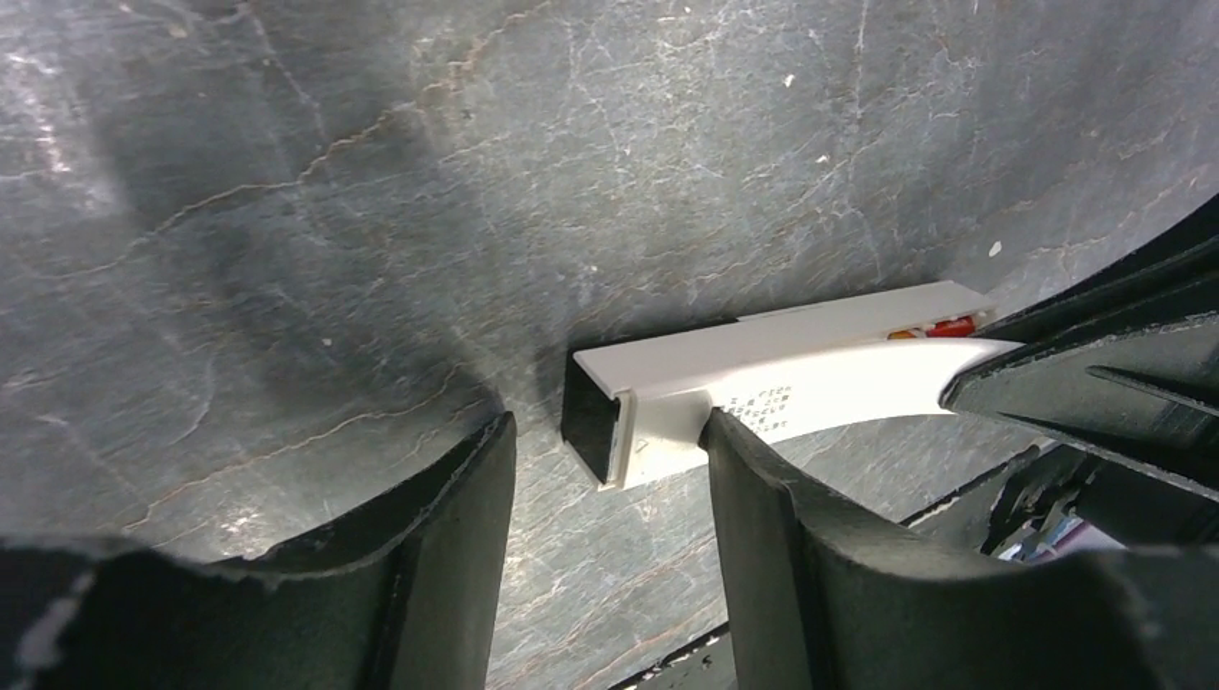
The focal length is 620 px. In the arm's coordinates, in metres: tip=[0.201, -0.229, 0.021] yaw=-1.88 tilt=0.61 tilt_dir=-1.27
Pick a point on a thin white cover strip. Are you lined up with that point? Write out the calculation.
Thin white cover strip: pixel (820, 388)
Going straight down, the gripper lands at: (610, 426)
Offset right in the picture ≈ 0.056 m
Offset up in the picture ≈ -0.001 m
Picture right, in the arm's axes = (cos(yaw), sin(yaw)) = (cos(-1.88), sin(-1.88)) = (-0.304, -0.953)
Picture up, in the arm's axes = (-sin(yaw), cos(yaw)) = (0.953, -0.304)
Move = offset right * picture right + offset up * picture up = 0.056 * (-0.304, -0.953) + (-0.001) * (0.953, -0.304) = (-0.018, -0.053) m
Target = tip + move = (0.201, -0.229) + (-0.018, -0.053) = (0.183, -0.282) m
Distance to move = sqrt((-0.018)^2 + (-0.053)^2) = 0.056 m
Lined up (within 0.02 m)? 0.056 >= 0.02, so no
